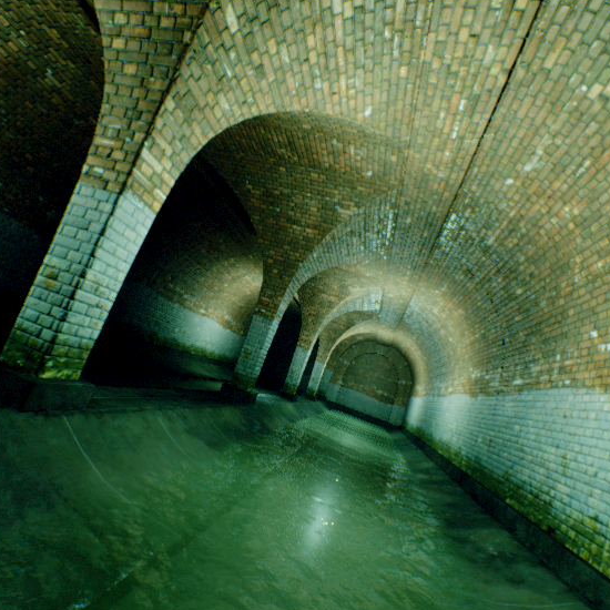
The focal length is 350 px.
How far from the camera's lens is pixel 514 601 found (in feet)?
9.84

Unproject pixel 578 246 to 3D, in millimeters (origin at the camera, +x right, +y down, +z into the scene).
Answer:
(3227, -684, 4421)

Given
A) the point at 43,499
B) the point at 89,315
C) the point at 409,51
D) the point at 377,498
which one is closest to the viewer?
the point at 43,499

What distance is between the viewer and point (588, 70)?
323 cm

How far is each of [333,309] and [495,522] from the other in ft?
26.8

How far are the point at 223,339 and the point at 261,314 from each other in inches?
406

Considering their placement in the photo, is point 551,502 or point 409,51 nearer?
point 409,51

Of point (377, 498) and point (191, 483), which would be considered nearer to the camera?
point (191, 483)

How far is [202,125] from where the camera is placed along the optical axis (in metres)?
3.39

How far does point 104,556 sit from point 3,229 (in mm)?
7238

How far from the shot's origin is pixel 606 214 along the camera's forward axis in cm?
388

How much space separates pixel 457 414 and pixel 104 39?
9.71 meters

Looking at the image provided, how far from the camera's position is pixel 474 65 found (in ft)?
11.7

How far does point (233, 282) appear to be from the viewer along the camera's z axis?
49.9 feet

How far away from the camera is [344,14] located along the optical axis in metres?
3.31

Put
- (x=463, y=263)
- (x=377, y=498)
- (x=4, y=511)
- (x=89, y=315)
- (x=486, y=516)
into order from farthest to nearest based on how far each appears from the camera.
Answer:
(x=463, y=263) → (x=377, y=498) → (x=486, y=516) → (x=89, y=315) → (x=4, y=511)

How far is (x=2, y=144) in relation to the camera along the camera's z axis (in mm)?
6033

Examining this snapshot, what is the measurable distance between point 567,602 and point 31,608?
376cm

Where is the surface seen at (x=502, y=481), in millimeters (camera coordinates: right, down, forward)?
(2955, 2668, 5451)

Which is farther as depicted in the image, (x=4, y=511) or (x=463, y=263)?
(x=463, y=263)

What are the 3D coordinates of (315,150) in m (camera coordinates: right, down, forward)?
(0.15, -2.48, 5.79)

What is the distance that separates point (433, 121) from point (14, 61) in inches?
246

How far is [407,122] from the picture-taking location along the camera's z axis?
463 cm
